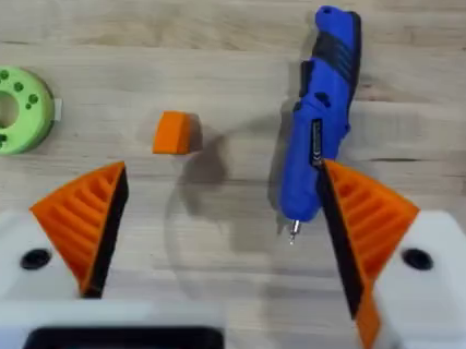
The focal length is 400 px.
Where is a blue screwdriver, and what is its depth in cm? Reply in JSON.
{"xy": [332, 67], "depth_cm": 37.0}
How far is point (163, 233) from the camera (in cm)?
41.0
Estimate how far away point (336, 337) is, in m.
0.404
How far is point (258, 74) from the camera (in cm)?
40.8
